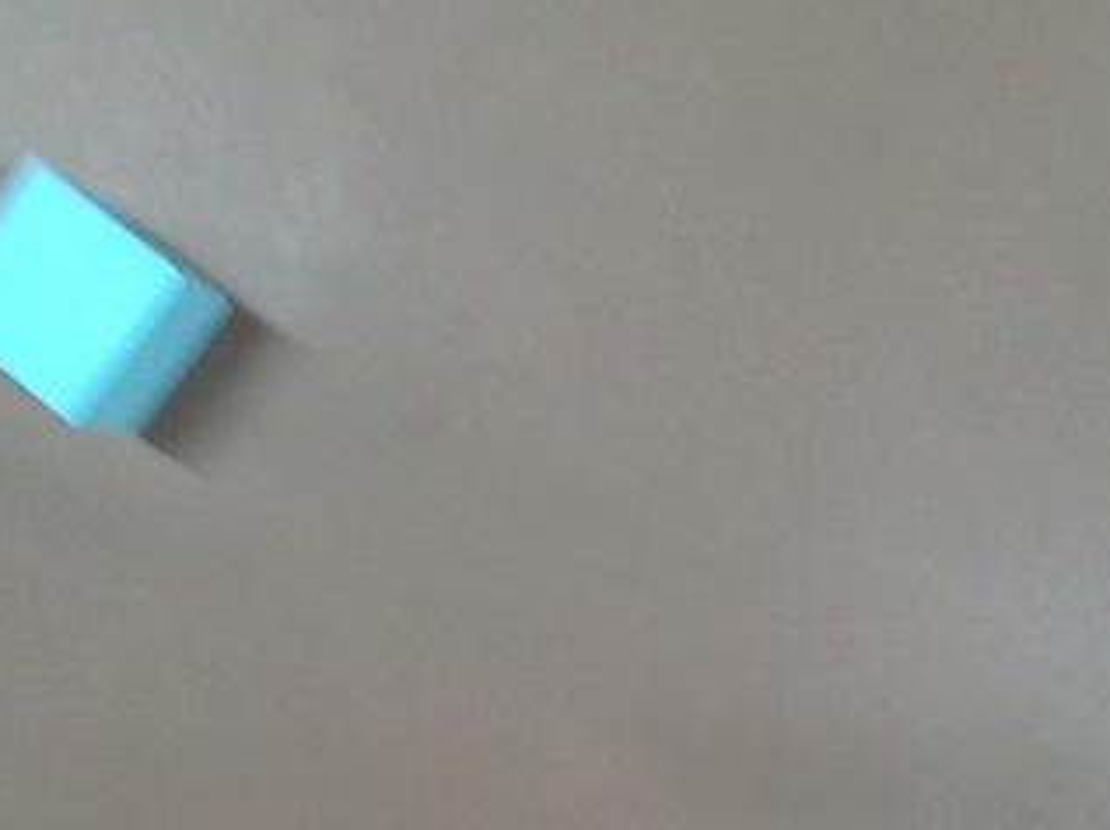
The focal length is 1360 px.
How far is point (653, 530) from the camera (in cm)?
48.4
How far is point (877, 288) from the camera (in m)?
0.48
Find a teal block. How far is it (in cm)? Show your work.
Location: (75, 299)
Edges: (16, 384), (134, 227)
Span in the image = sqrt((134 - 16)^2 + (384 - 227)^2) = 196 px
True span: about 6.1 cm
Distance = focal length * true span / span in the image = 1360 * 6.1 / 196 = 42.3 cm
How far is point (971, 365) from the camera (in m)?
0.48
